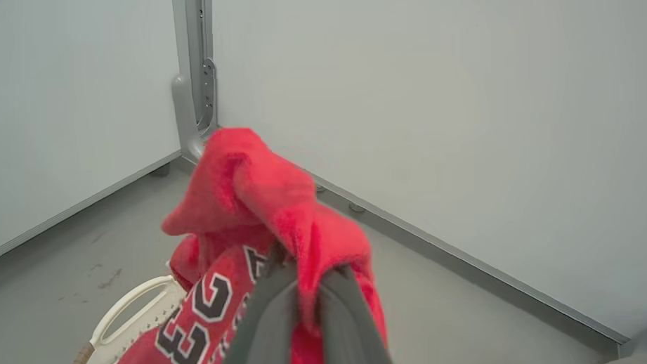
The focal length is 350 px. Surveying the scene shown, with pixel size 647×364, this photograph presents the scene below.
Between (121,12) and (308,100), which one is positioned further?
(308,100)

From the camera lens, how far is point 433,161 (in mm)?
597

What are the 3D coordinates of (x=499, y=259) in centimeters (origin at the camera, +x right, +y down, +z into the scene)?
(30.7, 13.7, 62.2)

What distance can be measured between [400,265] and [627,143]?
1.335 feet

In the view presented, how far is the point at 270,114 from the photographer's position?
2.364 ft

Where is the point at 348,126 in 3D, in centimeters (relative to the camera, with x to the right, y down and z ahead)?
(4.6, -10.1, 64.4)

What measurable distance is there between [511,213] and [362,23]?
0.38 meters

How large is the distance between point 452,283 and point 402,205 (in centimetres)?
19.9

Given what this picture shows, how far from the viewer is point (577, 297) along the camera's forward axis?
1.913 ft

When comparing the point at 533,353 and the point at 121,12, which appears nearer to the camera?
the point at 121,12

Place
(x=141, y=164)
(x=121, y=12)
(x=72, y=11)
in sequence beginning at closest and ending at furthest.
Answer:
(x=72, y=11), (x=121, y=12), (x=141, y=164)

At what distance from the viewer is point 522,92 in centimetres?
48.8

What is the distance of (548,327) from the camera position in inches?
26.54

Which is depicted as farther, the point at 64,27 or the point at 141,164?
the point at 141,164

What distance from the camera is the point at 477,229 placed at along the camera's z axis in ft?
2.02

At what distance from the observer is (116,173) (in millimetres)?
629

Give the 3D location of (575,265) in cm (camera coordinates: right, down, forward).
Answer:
(39.6, 13.1, 56.1)

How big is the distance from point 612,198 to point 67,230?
2.957 ft

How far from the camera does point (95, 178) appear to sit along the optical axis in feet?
1.93

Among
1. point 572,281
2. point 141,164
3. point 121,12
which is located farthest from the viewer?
point 141,164

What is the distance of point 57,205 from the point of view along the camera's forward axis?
54.5 cm

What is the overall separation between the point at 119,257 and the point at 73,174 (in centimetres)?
16.7

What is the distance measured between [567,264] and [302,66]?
54.7 cm
